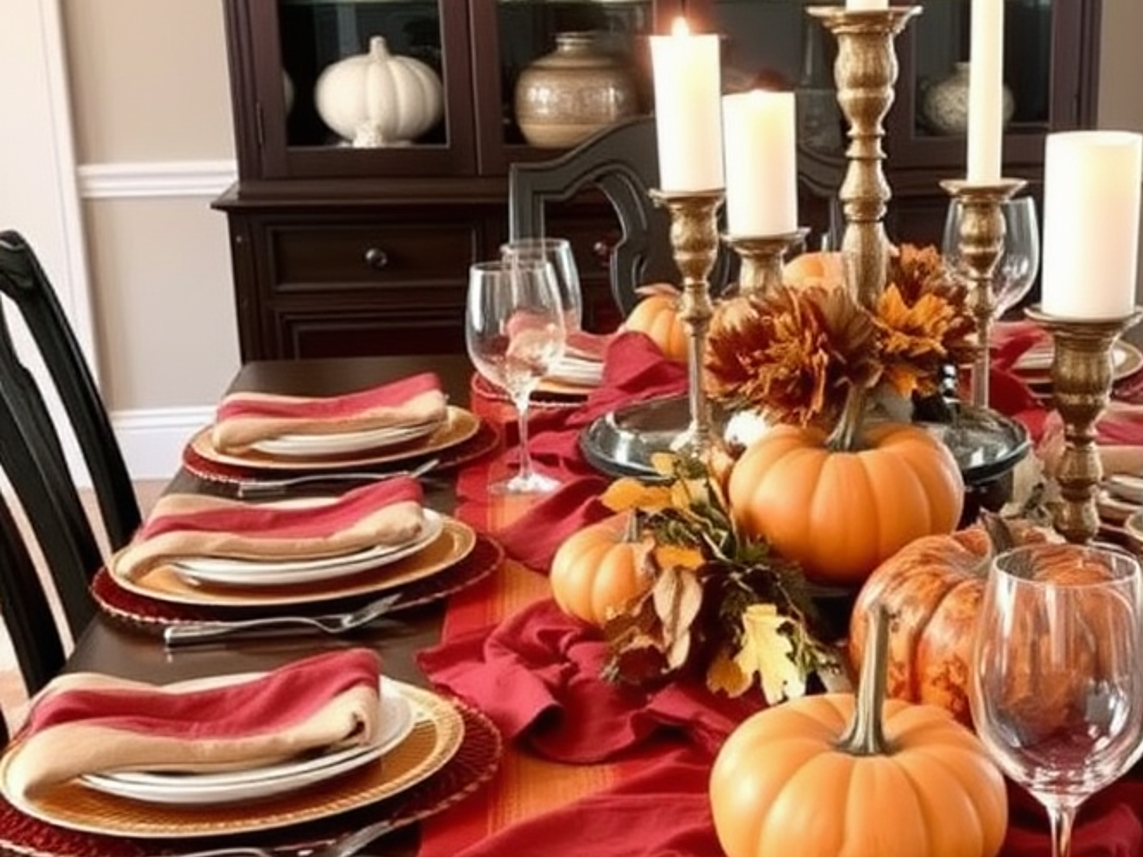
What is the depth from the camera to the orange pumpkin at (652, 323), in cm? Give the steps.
Edges: (623, 320), (687, 356)
Physical size across the line of sight ≈ 7.9 cm
Size in the image = √((687 - 623)² + (356 - 320)²) = 73 px
Focal length ≈ 2060 px
Depth = focal length · physical size / size in the image = 2060 · 7.9 / 73 = 222.9 cm
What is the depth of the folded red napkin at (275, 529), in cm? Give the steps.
Edges: (134, 539), (435, 515)
Physical size across the line of sight ≈ 24.7 cm
Size in the image = √((435 - 134)² + (539 - 515)²) = 302 px
Depth = focal length · physical size / size in the image = 2060 · 24.7 / 302 = 168.5 cm
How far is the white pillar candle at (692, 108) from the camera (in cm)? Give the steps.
Edges: (681, 21), (692, 196)
Physical size across the line of sight ≈ 13.2 cm
Size in the image = √((692 - 681)² + (196 - 21)²) = 175 px
Depth = focal length · physical size / size in the image = 2060 · 13.2 / 175 = 155.4 cm
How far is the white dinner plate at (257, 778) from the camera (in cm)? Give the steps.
Edges: (98, 793), (408, 690)
Physical size across the line of sight ≈ 19.4 cm
Size in the image = √((408 - 98)² + (793 - 690)²) = 327 px
Depth = focal length · physical size / size in the image = 2060 · 19.4 / 327 = 122.2 cm
